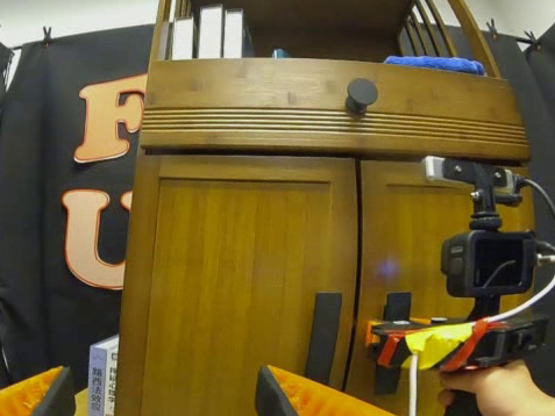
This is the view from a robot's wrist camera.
How far is the surface at (x=92, y=227) beyond the surface at (x=332, y=156) as seen from the camera?
(a) 44.9 centimetres
(b) 92.5 centimetres
(c) 190.6 centimetres

(a)

From this vantage point, how far off is the dark bar at pixel (x=325, y=336)?
(a) 156.8 centimetres
(b) 99.4 centimetres
(c) 39.9 centimetres
(d) 63.0 centimetres

(c)

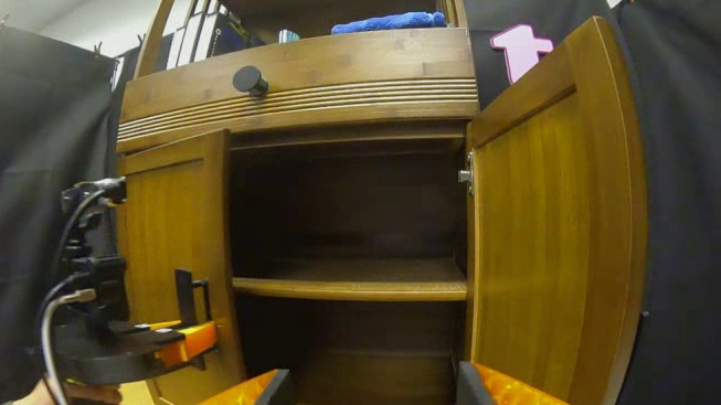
How far is the surface at (x=240, y=65) beyond the surface at (x=476, y=331) as seen from the camera?
(a) 8.9 centimetres
(b) 4.2 centimetres
(c) 0.9 centimetres
(d) 2.0 centimetres

(a)

From this vantage point, how far off is the round knob at pixel (x=250, y=80)?
(a) 62.2 centimetres
(b) 43.7 centimetres

(b)

